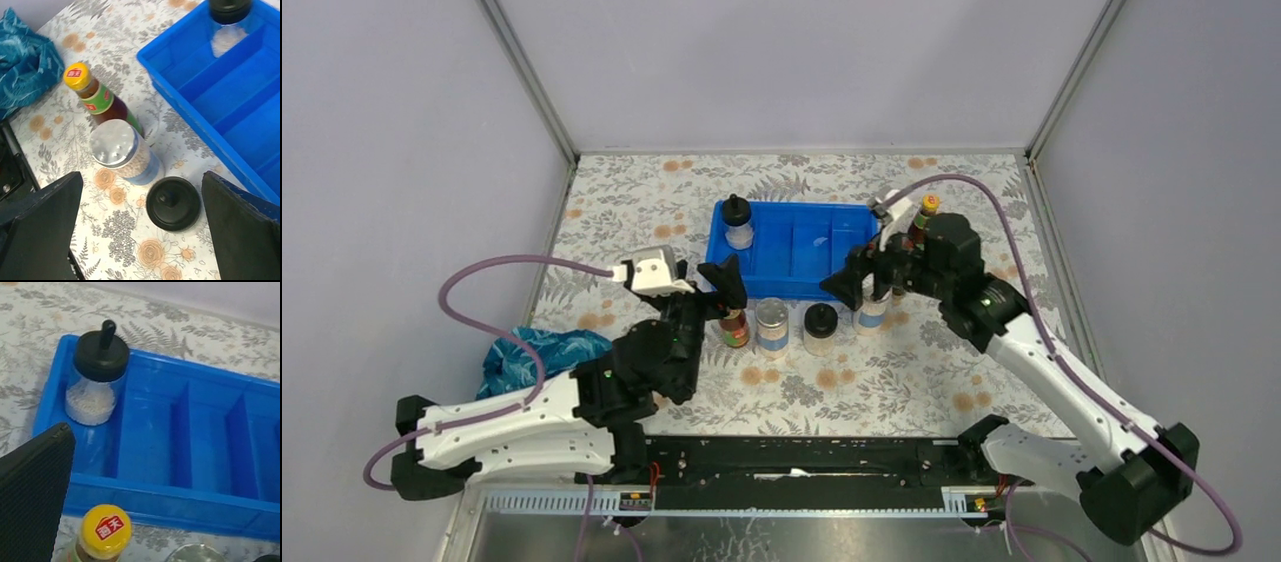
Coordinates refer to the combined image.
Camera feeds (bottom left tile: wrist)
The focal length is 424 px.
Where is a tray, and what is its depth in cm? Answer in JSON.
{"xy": [205, 505], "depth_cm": 44.6}
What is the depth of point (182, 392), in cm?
58.9
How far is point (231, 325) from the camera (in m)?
0.798
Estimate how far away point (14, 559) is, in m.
0.098
